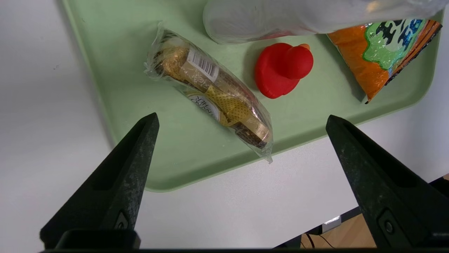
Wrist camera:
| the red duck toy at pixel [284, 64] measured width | 0.05 m. |
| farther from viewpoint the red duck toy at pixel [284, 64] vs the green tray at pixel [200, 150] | The green tray. |
